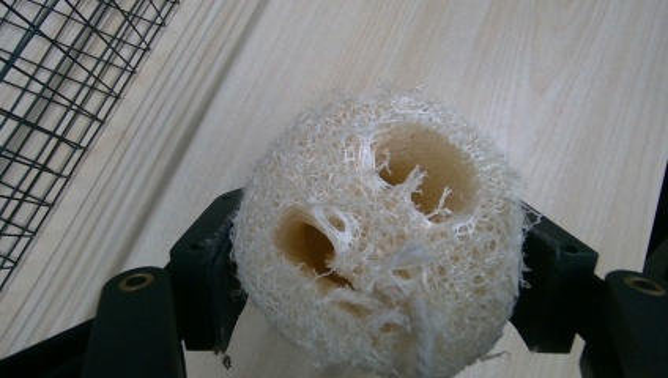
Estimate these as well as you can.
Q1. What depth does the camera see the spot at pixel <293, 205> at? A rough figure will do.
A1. 66 mm

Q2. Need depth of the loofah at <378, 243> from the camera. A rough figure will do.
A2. 64 mm

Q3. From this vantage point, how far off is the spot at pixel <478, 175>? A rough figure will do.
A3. 69 mm

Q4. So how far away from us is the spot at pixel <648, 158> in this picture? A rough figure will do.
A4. 163 mm

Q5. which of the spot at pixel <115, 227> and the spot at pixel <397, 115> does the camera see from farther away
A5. The spot at pixel <115, 227>

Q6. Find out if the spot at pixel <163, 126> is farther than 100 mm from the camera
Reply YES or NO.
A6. YES

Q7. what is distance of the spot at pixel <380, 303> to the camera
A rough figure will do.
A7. 61 mm

